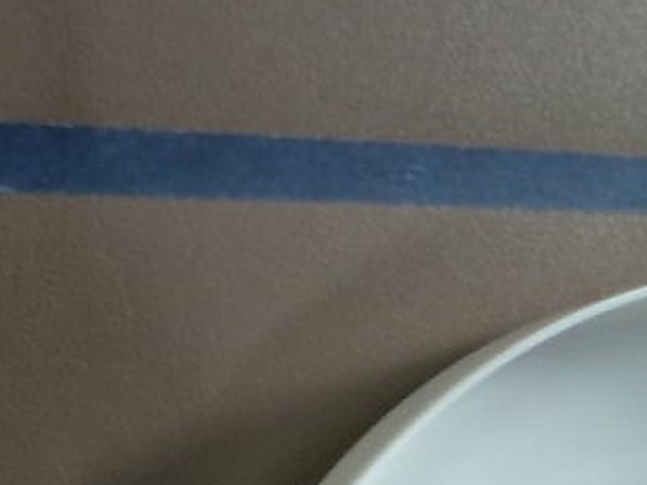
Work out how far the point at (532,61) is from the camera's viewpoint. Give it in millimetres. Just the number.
170
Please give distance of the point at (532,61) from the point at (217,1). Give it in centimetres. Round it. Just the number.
6
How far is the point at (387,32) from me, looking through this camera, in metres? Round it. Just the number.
0.16
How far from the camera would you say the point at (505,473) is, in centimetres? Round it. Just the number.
17
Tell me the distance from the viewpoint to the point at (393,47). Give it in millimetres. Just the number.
159
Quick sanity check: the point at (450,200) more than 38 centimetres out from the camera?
no
